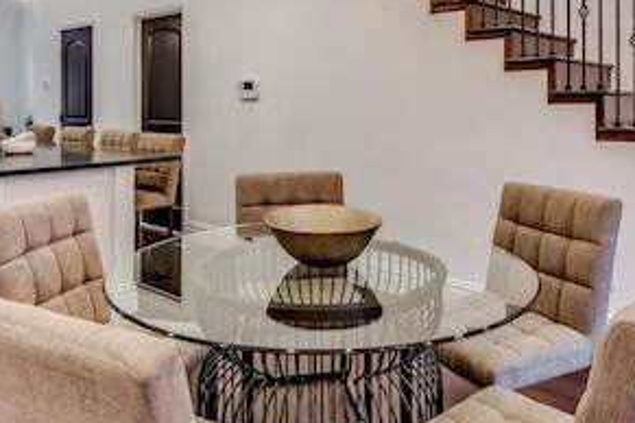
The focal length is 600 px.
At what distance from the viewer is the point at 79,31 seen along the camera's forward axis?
6.70m

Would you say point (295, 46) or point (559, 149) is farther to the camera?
point (295, 46)

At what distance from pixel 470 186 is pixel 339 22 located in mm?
1479

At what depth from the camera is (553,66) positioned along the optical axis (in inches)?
125

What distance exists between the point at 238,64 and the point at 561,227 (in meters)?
3.29

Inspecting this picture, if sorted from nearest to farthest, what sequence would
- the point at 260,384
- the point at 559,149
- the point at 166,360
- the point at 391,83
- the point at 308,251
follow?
the point at 166,360 < the point at 308,251 < the point at 260,384 < the point at 559,149 < the point at 391,83

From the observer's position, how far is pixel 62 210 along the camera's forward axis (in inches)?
84.6

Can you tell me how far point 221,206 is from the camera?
514 centimetres

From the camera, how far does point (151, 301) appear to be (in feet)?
6.31

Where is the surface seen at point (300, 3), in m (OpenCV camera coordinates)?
(-0.13, -1.58, 4.32)

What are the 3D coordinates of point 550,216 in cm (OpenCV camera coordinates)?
(91, 1, 234)

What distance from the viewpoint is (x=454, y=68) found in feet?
11.7

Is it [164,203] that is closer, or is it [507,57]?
[507,57]

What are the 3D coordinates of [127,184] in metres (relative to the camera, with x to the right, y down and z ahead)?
(-1.19, -0.20, 3.83)

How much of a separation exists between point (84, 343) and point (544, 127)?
9.64 ft

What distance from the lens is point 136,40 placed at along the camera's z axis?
5934 millimetres

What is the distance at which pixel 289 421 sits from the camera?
2.54 m

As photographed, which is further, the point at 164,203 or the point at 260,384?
the point at 164,203

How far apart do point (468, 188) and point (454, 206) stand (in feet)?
0.47

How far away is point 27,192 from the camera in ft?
11.1

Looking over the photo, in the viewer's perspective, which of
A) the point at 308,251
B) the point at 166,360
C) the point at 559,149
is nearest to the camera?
the point at 166,360

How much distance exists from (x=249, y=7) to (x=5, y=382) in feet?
13.7

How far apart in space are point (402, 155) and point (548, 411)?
2407 millimetres
